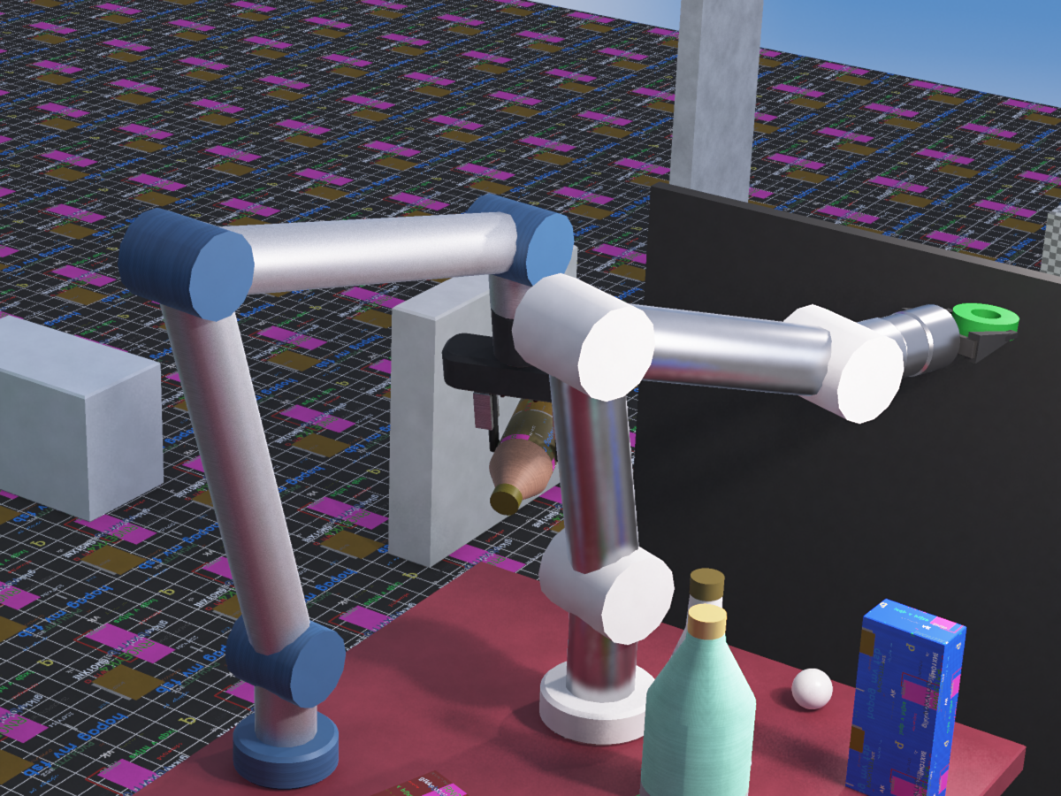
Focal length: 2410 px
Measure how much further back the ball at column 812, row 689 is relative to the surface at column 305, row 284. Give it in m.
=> It's 0.31 m deeper.
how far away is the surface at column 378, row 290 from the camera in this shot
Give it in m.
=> It's 5.27 m away.
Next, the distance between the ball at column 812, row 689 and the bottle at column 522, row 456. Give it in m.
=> My estimate is 0.36 m.
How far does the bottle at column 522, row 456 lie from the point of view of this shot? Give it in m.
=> I'd say 2.39 m.
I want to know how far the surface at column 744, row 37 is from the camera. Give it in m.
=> 4.91 m, roughly.
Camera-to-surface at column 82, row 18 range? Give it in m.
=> The surface at column 82, row 18 sits about 7.21 m away.
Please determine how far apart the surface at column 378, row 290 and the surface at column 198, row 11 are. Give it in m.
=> I get 2.36 m.
